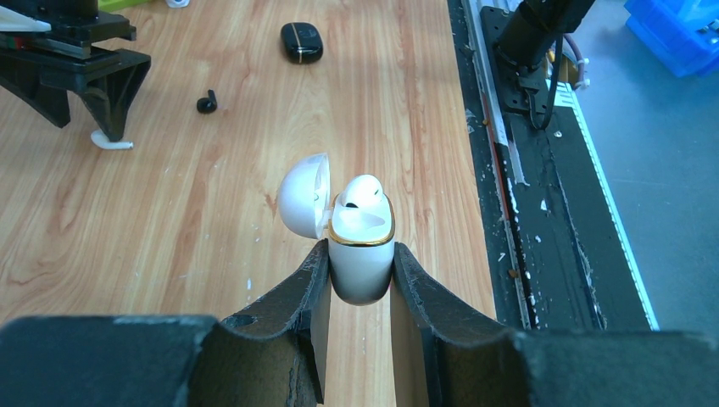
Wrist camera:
The TCP must translate sideways to align with the black earbud near (208,102), by 15 cm left.
Seen from the camera, the white earbud near (363,194) lies at a depth of 14 cm.
The gap between the jaw tips and the white charging case near (360,226) is about 3 cm.
The forward offset of the black earbud near (208,102) from the gripper's fingertips along the gripper's axis is 22 cm.
